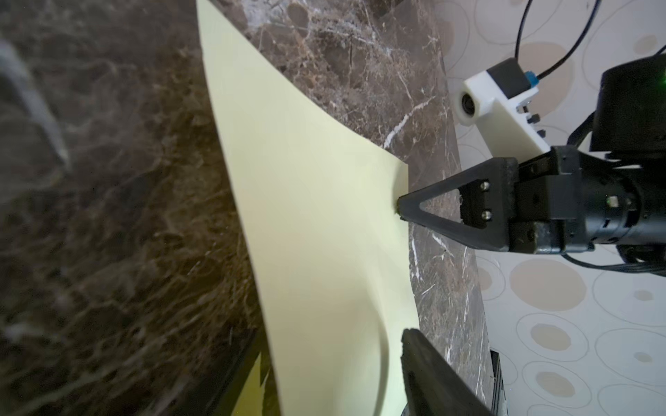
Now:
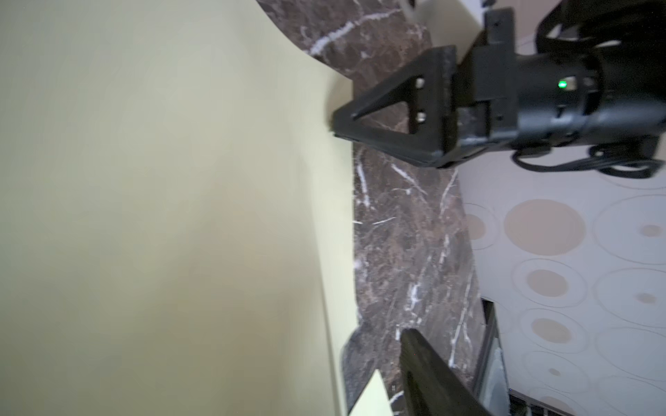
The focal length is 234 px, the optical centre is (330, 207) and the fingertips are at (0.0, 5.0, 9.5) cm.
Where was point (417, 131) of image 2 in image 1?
[484, 227]
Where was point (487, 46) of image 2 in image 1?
[557, 175]
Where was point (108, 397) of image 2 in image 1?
out of view
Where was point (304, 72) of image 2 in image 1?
[380, 165]
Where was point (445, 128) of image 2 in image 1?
[511, 228]
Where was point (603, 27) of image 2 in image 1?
[631, 157]
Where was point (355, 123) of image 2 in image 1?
[423, 211]
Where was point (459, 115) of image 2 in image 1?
[536, 228]
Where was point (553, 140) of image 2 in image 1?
[597, 241]
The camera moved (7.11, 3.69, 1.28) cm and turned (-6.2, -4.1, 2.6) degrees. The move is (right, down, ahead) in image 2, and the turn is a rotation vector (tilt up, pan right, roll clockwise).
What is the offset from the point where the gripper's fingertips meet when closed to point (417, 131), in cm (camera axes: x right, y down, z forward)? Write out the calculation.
Match in image 1: (484, 227)
Lens distortion: small
Without the rotation = (484, 227) rotated by (6.2, 4.1, -2.6) degrees = (509, 194)
Parallax in x = 509 - 417 = 92 px
Pixels from centre = 509 - 330 = 179 px
Depth = (focal length × move right - pixels from centre × move ahead) / parallax = (234 × 7.11 - 179 × 1.28) / 92 = (1663.74 - 229.12) / 92 = 1434.62 / 92 = 15.6 cm
Right of the camera ≈ 5.8 cm
Down from the camera ≈ -4.8 cm
Offset = (right, down, depth) - fingertips = (5.8, -4.8, 15.6) - (0.0, 5.0, 9.5) = (5.8, -9.8, 6.1) cm
Is that point where the fingertips would close? no
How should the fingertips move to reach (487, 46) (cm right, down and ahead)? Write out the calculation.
Match in image 1: (557, 175)
Lens distortion: small
Without the rotation = (557, 175) rotated by (6.2, 4.1, -2.6) degrees = (596, 133)
Parallax in x = 596 - 487 = 109 px
Pixels from centre = 596 - 330 = 266 px
Depth = (focal length × move right - pixels from centre × move ahead) / parallax = (234 × 7.11 - 266 × 1.28) / 109 = (1663.74 - 340.48) / 109 = 1323.26 / 109 = 12.1 cm
Right of the camera ≈ 8.2 cm
Down from the camera ≈ -7.9 cm
Offset = (right, down, depth) - fingertips = (8.2, -7.9, 12.1) - (0.0, 5.0, 9.5) = (8.2, -12.9, 2.6) cm
Is that point where the fingertips would close? no
